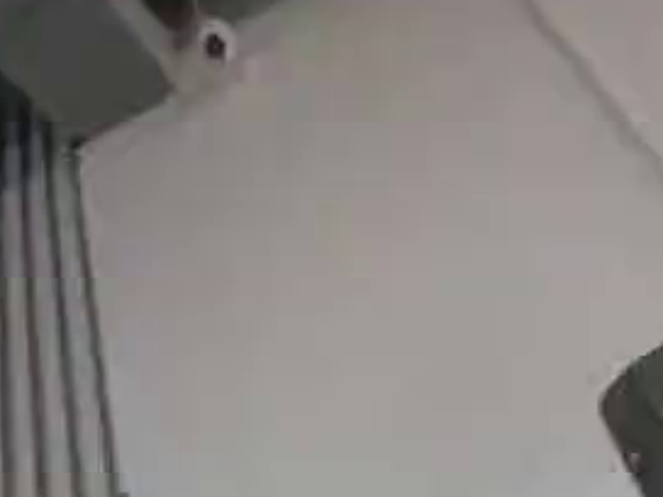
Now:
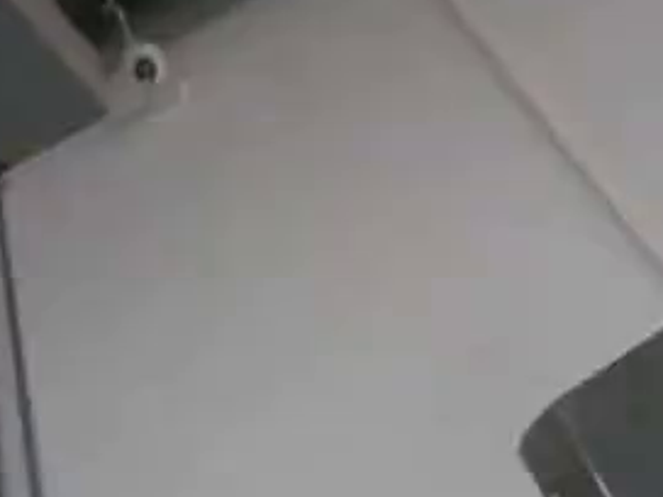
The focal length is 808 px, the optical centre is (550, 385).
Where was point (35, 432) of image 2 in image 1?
[109, 396]
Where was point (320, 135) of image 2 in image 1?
[386, 110]
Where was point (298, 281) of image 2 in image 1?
[364, 253]
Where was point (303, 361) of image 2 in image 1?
[368, 331]
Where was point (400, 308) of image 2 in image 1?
[464, 280]
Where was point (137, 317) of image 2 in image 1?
[207, 287]
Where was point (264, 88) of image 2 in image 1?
[330, 65]
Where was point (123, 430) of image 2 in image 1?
[193, 395]
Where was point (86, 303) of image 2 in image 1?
[158, 273]
